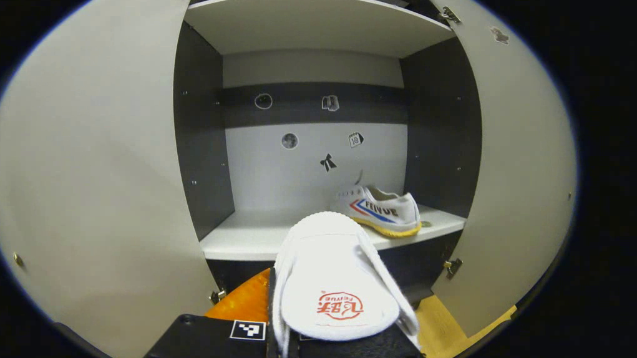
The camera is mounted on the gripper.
1. Figure out the depth difference between the surface at (236, 205) and the closer surface at (154, 237)
In mm, please. No need to be exact. Return JSON.
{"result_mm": 283}
2. Looking at this photo, what's the depth of the surface at (155, 261)? In mm, please. No need to be exact. Return JSON.
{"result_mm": 167}
3. Along the viewing direction, how far away is the surface at (196, 164)? In mm, please. No need to be exact. Return JSON.
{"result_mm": 292}
4. Looking at this photo, what's the depth of the surface at (204, 93)? In mm, please. No need to be exact. Return JSON.
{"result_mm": 302}
